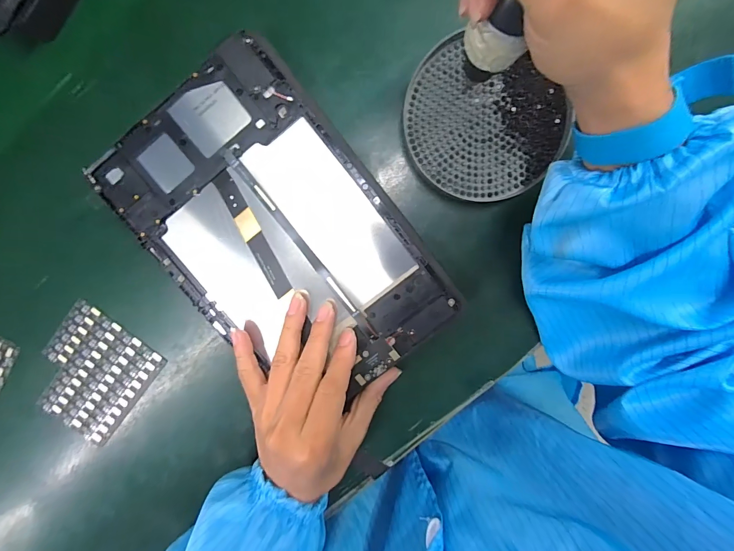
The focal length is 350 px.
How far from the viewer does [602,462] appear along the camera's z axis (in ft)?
0.73

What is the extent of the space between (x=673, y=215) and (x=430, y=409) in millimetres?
207

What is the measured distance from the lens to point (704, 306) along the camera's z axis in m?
0.21

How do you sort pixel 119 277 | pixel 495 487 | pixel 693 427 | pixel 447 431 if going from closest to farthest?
pixel 693 427, pixel 495 487, pixel 119 277, pixel 447 431

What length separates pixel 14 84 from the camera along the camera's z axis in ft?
0.82

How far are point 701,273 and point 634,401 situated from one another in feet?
0.29

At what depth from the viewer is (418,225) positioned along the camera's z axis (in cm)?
27.2

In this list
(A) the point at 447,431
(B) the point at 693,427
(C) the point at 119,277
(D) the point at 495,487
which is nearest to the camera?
(B) the point at 693,427

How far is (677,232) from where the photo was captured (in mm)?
188

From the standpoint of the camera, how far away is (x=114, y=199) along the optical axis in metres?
0.24

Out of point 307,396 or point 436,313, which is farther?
point 436,313

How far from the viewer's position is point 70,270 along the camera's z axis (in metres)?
0.27

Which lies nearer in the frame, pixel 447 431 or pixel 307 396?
pixel 307 396

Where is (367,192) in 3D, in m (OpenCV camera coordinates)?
(0.001, -0.058, 0.240)

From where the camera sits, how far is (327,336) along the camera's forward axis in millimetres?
238

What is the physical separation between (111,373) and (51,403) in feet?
0.19

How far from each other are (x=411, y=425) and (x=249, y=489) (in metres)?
0.13

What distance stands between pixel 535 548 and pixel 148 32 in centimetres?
42.6

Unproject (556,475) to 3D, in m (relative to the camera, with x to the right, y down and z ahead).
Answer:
(0.135, 0.142, 0.248)

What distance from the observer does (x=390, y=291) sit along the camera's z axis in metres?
0.25

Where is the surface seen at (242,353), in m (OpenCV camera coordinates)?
(-0.086, 0.054, 0.240)

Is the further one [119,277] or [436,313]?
[119,277]

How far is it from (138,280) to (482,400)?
0.32 meters
